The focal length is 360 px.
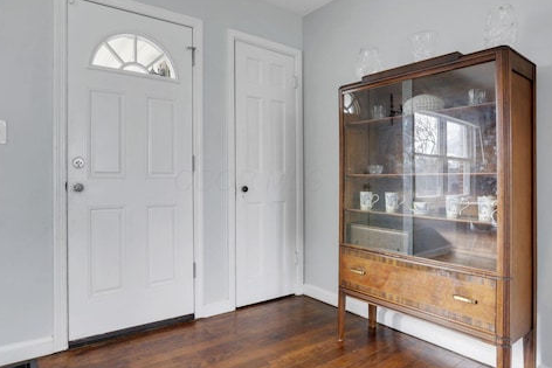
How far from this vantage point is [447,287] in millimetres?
1850

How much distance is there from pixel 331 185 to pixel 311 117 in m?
0.61

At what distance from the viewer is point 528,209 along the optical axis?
1.84 meters

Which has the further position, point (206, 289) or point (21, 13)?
point (206, 289)

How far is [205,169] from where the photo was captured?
8.47 ft

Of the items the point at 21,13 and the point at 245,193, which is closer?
the point at 21,13

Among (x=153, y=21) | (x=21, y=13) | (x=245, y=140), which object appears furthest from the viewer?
(x=245, y=140)

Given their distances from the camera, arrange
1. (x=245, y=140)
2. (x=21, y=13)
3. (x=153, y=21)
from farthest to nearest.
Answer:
(x=245, y=140)
(x=153, y=21)
(x=21, y=13)

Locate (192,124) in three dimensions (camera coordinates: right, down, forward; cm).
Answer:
(-60, -42, 252)

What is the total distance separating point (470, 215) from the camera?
1887mm

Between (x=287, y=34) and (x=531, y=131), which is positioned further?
(x=287, y=34)

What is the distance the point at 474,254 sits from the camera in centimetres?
186

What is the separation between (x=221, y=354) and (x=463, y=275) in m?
1.35

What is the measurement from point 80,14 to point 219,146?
1198mm

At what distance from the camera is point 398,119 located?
215 cm

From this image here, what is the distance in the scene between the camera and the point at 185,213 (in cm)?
251

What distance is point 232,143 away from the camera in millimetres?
2710

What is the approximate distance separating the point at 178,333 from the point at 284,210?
1.26 meters

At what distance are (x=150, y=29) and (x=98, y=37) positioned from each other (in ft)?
1.13

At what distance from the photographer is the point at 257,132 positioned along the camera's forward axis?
287 cm

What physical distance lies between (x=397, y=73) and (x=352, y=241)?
1.02 meters

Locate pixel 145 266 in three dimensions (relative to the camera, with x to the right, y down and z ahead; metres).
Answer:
(-0.86, 0.55, 2.34)

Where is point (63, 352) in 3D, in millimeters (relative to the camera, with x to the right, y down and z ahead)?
(-1229, 973, 2021)
